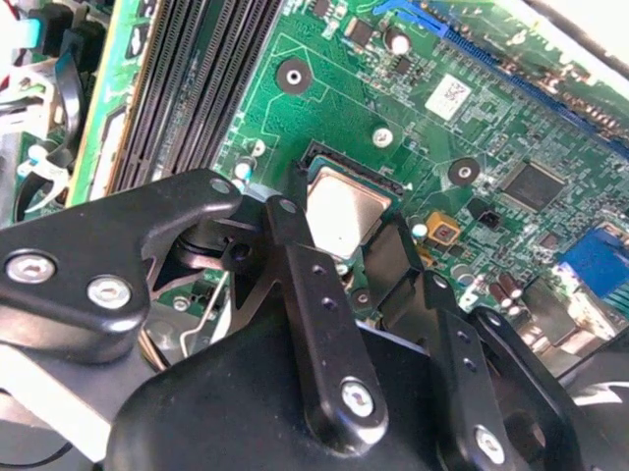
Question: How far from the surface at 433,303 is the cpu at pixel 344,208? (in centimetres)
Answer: about 5.3 cm

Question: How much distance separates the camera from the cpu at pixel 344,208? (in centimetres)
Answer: about 14.8 cm

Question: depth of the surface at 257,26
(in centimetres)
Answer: about 11.9 cm

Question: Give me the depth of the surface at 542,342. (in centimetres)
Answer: about 19.2 cm

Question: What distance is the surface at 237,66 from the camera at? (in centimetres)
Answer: about 12.5 cm

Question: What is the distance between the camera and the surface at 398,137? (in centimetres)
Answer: about 14.6 cm

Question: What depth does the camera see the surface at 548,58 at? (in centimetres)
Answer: about 7.4 cm

